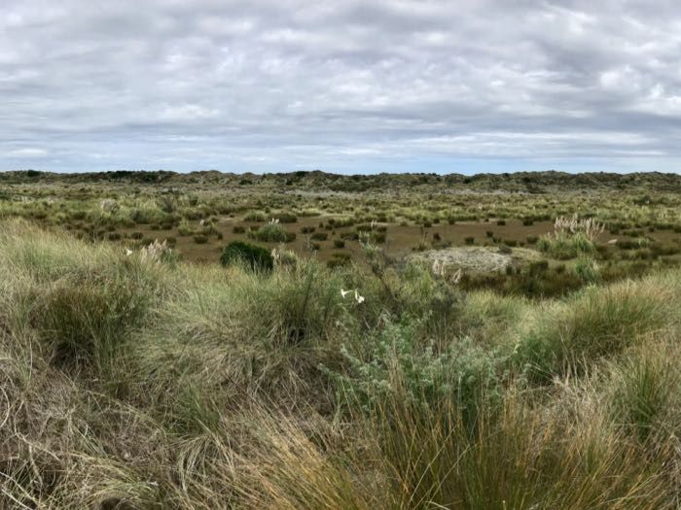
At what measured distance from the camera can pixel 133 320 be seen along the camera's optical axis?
18.1 feet

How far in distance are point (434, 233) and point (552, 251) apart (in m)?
5.76

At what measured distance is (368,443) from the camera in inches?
110

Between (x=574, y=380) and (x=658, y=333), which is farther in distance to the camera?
(x=658, y=333)

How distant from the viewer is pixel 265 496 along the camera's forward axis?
274cm

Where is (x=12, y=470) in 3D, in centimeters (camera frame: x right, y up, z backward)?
(-177, -116, -338)

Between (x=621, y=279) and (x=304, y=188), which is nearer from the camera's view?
(x=621, y=279)

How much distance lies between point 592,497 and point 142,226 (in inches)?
916

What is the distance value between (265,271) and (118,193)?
1727 inches

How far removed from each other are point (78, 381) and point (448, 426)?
2870 mm

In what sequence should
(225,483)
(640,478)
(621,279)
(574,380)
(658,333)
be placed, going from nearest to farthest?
(640,478) → (225,483) → (574,380) → (658,333) → (621,279)

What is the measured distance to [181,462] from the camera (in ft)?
11.2

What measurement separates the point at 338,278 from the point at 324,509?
157 inches

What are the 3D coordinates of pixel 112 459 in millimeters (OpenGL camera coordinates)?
(-1303, -1167, -3578)

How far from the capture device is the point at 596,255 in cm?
1718

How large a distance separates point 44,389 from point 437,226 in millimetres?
22595

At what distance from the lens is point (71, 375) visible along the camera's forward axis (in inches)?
183

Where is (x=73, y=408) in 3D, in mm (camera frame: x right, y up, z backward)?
(-1599, -920, -3753)

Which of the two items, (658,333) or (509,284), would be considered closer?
(658,333)

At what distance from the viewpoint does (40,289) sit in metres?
5.41

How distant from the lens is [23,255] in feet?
22.5

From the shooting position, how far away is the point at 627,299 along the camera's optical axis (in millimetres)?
5991

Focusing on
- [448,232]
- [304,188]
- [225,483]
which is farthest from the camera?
[304,188]
